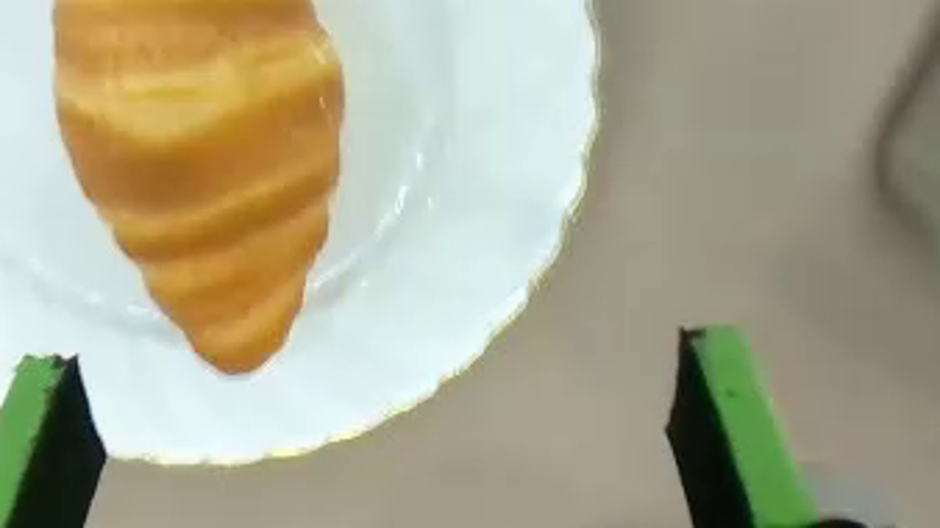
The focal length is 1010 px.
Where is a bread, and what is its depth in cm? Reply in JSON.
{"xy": [198, 90], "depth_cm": 22.4}
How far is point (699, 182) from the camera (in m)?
0.284
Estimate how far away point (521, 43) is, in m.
0.257
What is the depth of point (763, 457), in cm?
10.4
